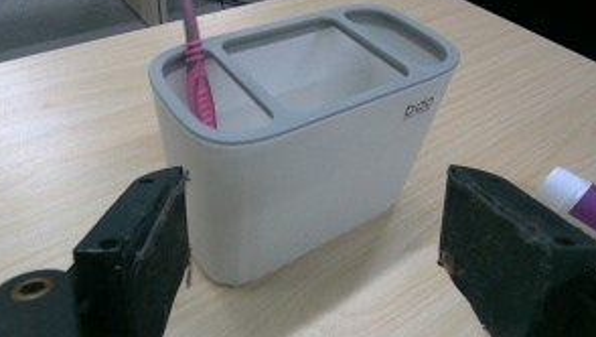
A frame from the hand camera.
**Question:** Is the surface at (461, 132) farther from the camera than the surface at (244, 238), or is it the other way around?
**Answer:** The surface at (461, 132).

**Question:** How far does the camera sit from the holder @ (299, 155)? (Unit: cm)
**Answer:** 18.8 centimetres.

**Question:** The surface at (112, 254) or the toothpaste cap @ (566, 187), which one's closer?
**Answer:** The surface at (112, 254).

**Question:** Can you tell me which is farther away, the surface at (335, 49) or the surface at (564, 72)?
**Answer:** The surface at (564, 72).

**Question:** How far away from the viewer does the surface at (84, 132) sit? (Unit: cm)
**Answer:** 32.5 centimetres.

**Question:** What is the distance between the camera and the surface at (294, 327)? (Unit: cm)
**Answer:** 23.4 centimetres.

